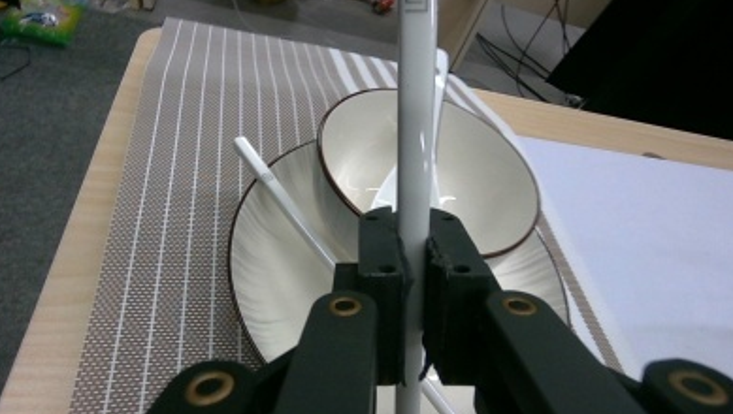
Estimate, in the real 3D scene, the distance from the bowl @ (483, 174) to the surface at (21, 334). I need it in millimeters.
866
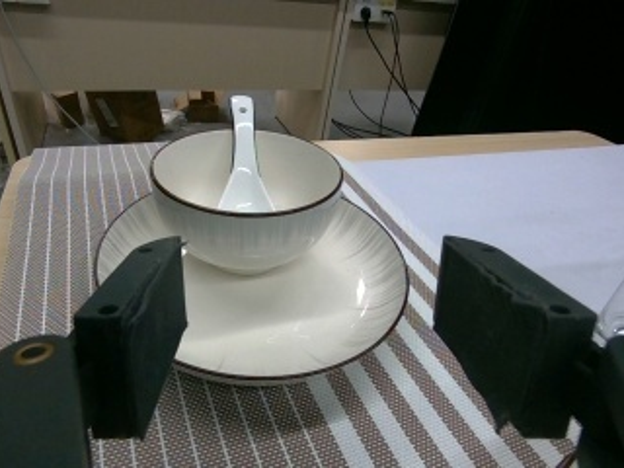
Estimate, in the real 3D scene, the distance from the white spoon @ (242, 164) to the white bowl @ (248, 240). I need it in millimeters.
85
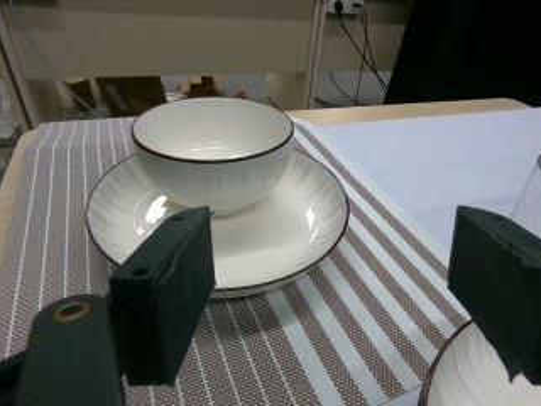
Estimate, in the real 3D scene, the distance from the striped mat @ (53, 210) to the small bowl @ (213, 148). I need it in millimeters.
134
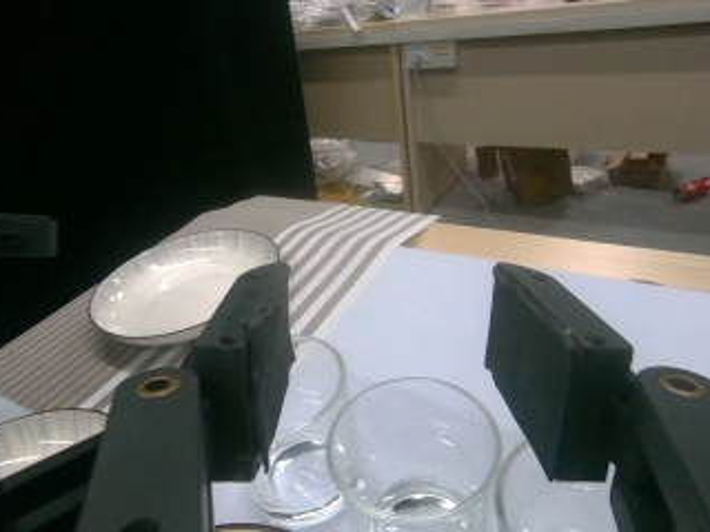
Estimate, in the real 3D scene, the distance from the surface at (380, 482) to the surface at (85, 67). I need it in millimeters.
1145
